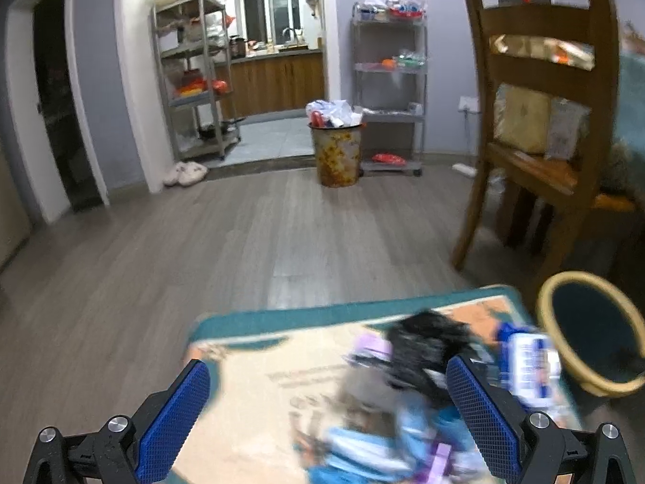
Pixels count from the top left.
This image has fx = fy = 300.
Relative to the camera, the bin at column 335, row 146 sits at a depth of 1.18 m.
The physical width of the bin at column 335, row 146 comes out to 0.20 m.
